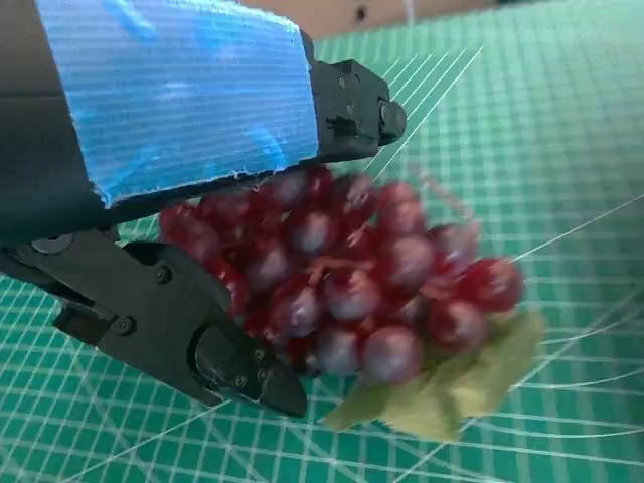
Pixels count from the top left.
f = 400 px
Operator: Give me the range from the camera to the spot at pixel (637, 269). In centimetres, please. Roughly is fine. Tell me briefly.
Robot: Close to 14 cm.
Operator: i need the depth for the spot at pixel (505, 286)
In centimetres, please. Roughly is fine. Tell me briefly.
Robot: About 10 cm from the camera.
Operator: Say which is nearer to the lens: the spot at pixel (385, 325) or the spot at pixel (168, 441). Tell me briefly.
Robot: That's the spot at pixel (385, 325).
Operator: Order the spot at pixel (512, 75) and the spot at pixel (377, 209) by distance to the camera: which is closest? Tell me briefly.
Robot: Closer: the spot at pixel (377, 209)
